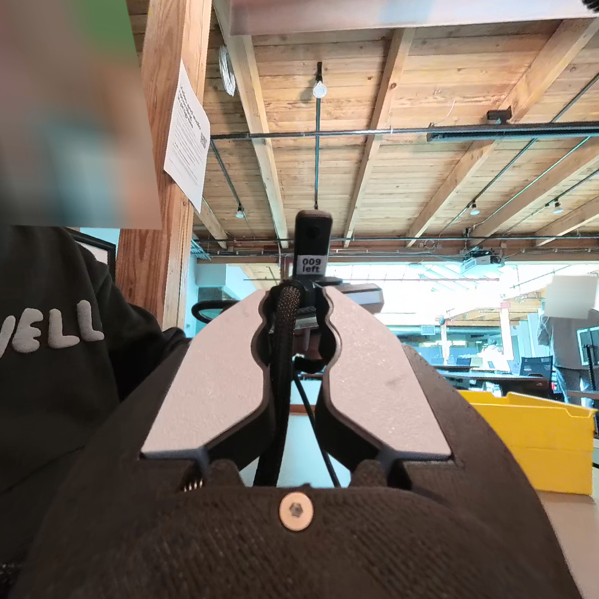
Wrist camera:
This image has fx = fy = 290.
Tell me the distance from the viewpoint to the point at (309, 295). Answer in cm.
~14.3 centimetres
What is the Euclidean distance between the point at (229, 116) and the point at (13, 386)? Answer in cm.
~356.7 centimetres
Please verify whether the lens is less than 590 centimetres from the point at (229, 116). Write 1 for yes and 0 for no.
1
